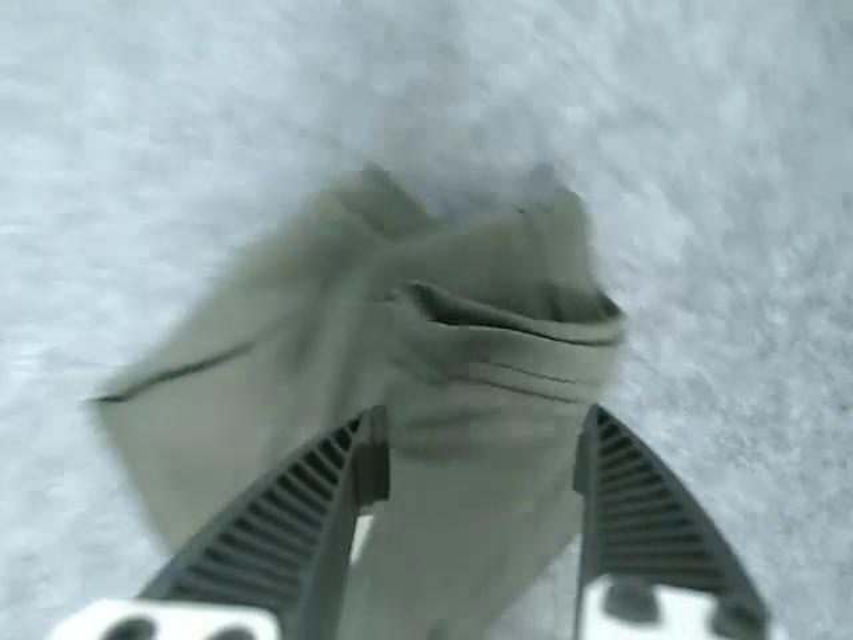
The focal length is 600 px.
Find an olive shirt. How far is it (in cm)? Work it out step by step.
Pixel: (477, 327)
Endpoints: (255, 247), (552, 559)
Span in pixels = √((552 - 255)² + (559 - 247)²) = 431 px
Real span ≈ 15.4 cm
Distance from the camera = focal length × real span / span in pixels = 600 × 15.4 / 431 = 21.4 cm
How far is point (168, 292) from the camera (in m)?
0.23
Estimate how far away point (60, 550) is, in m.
0.23
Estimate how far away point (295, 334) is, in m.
0.22
